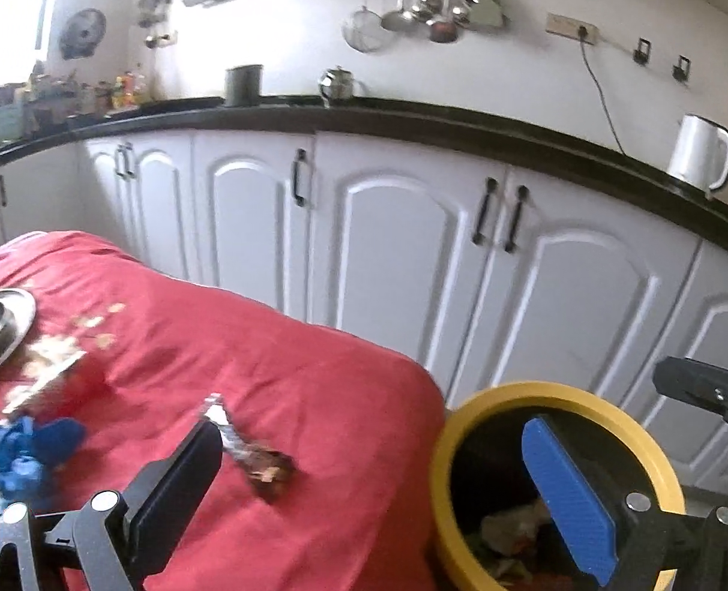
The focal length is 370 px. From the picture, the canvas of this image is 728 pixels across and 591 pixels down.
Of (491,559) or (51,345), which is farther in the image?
(491,559)

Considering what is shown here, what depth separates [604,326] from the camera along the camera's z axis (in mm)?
620

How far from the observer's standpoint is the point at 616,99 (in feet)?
2.68

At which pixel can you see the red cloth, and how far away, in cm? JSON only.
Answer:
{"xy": [307, 398], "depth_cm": 24.9}

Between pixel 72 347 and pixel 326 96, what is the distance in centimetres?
108.5

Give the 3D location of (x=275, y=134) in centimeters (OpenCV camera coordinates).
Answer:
(-20.0, -36.8, 76.8)

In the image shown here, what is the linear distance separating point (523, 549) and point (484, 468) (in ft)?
0.46

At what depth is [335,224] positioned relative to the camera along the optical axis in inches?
31.61

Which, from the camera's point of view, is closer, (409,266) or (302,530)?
(302,530)

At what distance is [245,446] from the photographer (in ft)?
0.63

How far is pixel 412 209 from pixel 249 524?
642 millimetres

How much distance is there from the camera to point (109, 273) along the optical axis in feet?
1.16

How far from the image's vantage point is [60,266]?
1.170ft

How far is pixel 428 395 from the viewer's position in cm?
29.8

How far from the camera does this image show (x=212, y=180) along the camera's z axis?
2.970 ft

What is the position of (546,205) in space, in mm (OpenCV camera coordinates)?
(323, -166, 590)

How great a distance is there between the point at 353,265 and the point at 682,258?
0.70 metres

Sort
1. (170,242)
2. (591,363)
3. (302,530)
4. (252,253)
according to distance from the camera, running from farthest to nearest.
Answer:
(170,242) → (252,253) → (591,363) → (302,530)
